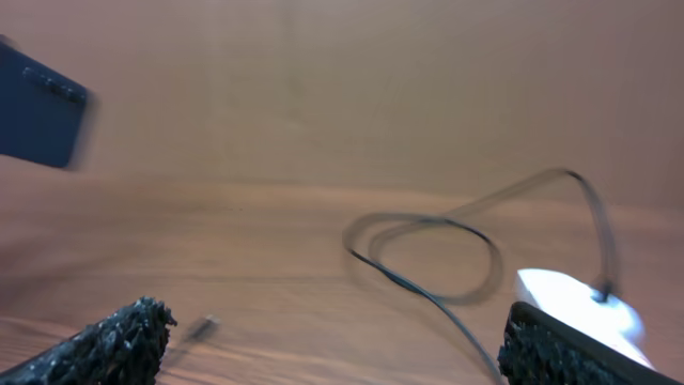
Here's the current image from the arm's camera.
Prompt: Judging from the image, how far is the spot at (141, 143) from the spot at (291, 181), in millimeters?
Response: 306

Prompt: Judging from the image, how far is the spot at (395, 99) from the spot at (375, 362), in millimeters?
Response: 409

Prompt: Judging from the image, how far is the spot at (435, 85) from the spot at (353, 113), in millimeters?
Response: 141

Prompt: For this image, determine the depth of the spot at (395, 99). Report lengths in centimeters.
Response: 57.3

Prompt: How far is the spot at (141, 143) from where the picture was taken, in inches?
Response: 26.6

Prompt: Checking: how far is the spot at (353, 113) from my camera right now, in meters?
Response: 0.592

